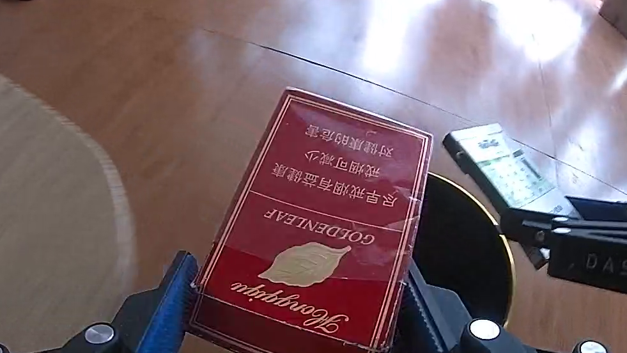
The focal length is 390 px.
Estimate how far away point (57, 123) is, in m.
0.190
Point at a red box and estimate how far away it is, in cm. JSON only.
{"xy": [305, 269], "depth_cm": 10.3}
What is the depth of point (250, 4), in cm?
109.6
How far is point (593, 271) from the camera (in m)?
0.114
